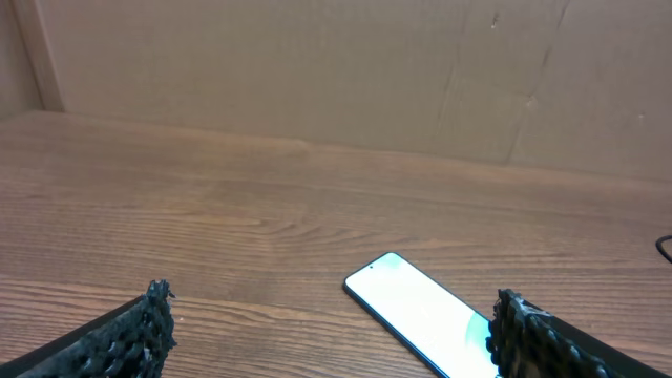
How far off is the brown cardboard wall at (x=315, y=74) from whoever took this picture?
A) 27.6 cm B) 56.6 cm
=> B
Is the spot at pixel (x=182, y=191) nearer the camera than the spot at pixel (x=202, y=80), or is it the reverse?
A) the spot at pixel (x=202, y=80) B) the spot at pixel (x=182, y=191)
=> B
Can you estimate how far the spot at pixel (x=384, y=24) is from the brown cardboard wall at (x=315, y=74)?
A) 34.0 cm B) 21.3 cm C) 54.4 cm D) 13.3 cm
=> D
